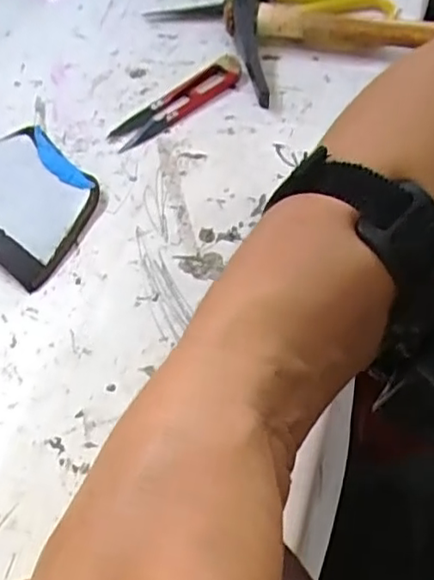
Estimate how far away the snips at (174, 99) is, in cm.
40.3
